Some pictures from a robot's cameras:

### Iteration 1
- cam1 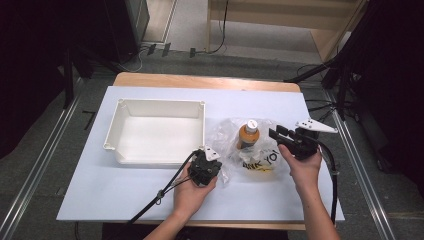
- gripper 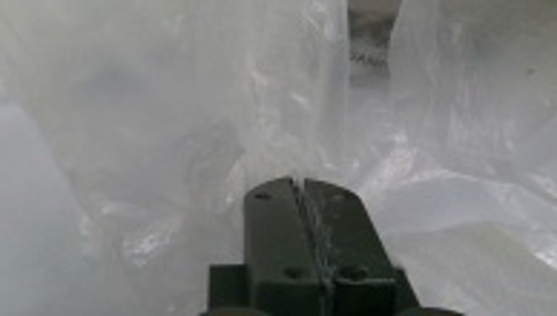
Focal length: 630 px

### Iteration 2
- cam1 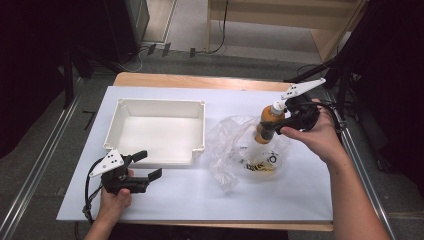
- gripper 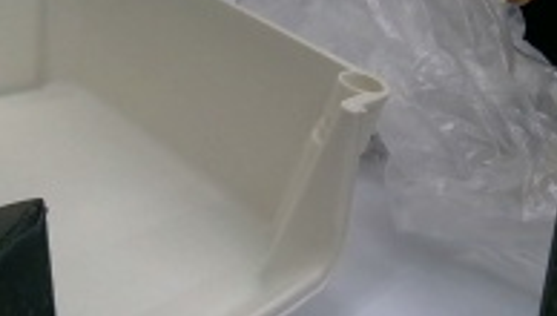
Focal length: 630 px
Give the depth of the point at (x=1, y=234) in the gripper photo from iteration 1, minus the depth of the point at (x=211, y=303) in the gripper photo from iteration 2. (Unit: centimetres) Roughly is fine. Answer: -11 cm
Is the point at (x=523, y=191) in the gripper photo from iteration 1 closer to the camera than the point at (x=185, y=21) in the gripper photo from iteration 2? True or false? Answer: true
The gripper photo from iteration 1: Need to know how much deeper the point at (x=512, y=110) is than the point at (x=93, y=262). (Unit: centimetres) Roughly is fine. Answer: 2 cm
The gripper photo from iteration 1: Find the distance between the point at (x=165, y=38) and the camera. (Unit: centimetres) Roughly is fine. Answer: 12 cm
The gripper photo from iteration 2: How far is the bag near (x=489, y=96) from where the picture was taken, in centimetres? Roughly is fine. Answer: 28 cm
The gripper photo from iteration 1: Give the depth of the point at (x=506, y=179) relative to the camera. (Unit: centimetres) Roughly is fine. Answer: 12 cm
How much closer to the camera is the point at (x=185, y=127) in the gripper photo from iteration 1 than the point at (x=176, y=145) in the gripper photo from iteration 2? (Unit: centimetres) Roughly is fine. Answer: 18 cm
